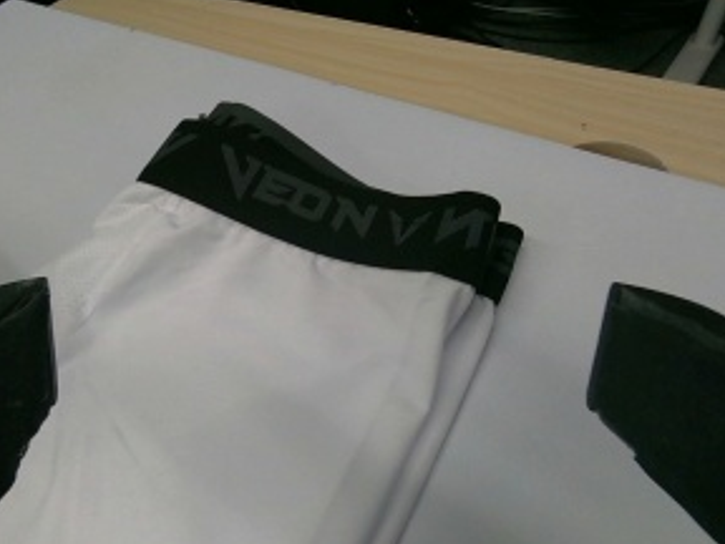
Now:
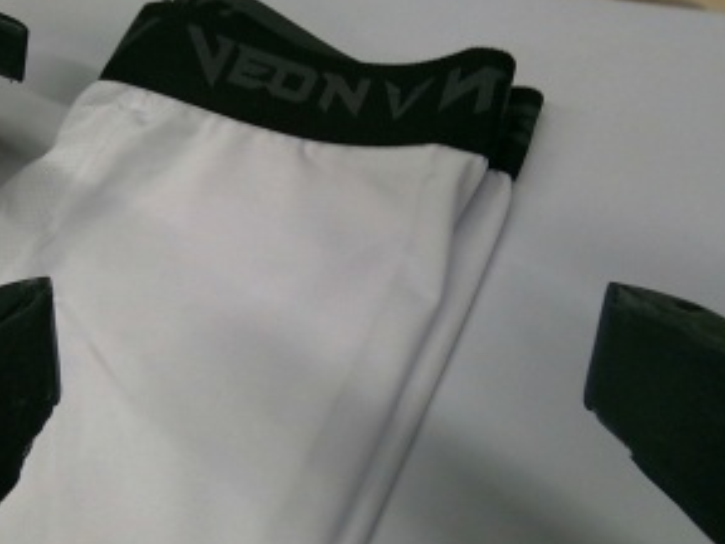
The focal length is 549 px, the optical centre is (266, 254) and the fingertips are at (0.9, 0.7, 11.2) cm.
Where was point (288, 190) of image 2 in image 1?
[301, 299]
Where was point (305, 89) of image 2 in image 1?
[320, 210]
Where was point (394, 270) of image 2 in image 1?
[390, 380]
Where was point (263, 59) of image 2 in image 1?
[285, 180]
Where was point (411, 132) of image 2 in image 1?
[410, 258]
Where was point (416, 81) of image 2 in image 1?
[416, 213]
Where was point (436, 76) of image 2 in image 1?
[434, 211]
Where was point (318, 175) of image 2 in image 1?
[328, 287]
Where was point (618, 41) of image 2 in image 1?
[588, 189]
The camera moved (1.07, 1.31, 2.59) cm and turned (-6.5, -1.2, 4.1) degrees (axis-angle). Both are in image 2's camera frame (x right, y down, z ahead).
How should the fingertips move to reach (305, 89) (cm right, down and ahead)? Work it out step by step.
In image 1: (320, 210)
Lens distortion: small
Corrected for the turn = (320, 210) rotated by (6.5, 1.2, -4.1) degrees = (327, 142)
Disparity in y = 142 - 89 = 53 px
Pixels from centre = 142 - 254 = -112 px
Depth = (focal length * move down - pixels from centre * move ahead) / disparity = (549 * 1.31 - (-112) * 2.59) / 53 = (719.19 - (-290.08)) / 53 = 1009.27 / 53 = 19.0 cm
Right of the camera = (x - centre x) * depth / focal length = (305 - 266) * 19.0 / 549 = 1.3 cm
Down from the camera = (y - centre y) * depth / focal length = (89 - 254) * 19.0 / 549 = -5.7 cm
Offset = (right, down, depth) - fingertips = (1.3, -5.7, 19.0) - (0.9, 0.7, 11.2) = (0.4, -6.4, 7.8) cm
Between the fingers? no
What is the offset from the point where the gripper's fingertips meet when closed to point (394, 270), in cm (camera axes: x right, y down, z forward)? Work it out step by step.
In image 1: (390, 380)
Lens distortion: small
Corrected for the turn = (390, 380) rotated by (6.5, 1.2, -4.1) degrees = (406, 307)
Disparity in y = 307 - 270 = 37 px
Pixels from centre = 307 - 254 = 53 px
Depth = (focal length * move down - pixels from centre * move ahead) / disparity = (549 * 1.31 - 53 * 2.59) / 37 = (719.19 - 137.27) / 37 = 581.92 / 37 = 15.7 cm
Right of the camera = (x - centre x) * depth / focal length = (394 - 266) * 15.7 / 549 = 3.7 cm
Down from the camera = (y - centre y) * depth / focal length = (270 - 254) * 15.7 / 549 = 0.5 cm
Offset = (right, down, depth) - fingertips = (3.7, 0.5, 15.7) - (0.9, 0.7, 11.2) = (2.8, -0.2, 4.5) cm
Between the fingers? no
